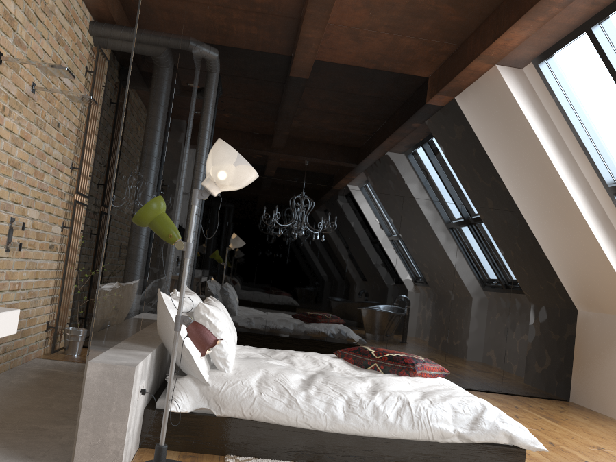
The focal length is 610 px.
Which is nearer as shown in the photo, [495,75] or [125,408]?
[125,408]

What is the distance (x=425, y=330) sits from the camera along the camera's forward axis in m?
6.61

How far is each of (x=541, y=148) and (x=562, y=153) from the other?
199 millimetres

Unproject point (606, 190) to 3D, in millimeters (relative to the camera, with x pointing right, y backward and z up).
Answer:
(2701, -5547, 362)

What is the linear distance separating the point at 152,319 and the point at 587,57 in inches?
159

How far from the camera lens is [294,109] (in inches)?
260

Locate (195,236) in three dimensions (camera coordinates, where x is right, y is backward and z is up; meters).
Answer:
(-1.15, -6.19, -0.05)

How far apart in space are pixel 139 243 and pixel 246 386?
3.47ft

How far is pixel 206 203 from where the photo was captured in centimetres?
644

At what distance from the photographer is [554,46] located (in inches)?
203

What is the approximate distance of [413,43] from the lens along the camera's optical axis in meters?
5.92

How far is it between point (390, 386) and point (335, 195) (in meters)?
3.26

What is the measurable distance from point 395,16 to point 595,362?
4.07 m

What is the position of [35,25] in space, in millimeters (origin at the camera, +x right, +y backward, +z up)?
(-1942, -4314, 1465)

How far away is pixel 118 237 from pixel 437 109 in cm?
471

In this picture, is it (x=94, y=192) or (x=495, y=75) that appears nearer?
(x=495, y=75)

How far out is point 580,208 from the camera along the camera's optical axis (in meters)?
5.74

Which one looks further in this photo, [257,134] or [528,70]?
[257,134]

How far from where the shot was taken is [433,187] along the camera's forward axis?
22.1 ft

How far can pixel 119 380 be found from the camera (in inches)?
105

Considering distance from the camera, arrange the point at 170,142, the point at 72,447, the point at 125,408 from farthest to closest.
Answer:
the point at 170,142 → the point at 72,447 → the point at 125,408

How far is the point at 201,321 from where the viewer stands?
335 cm

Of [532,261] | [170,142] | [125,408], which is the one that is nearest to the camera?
[125,408]
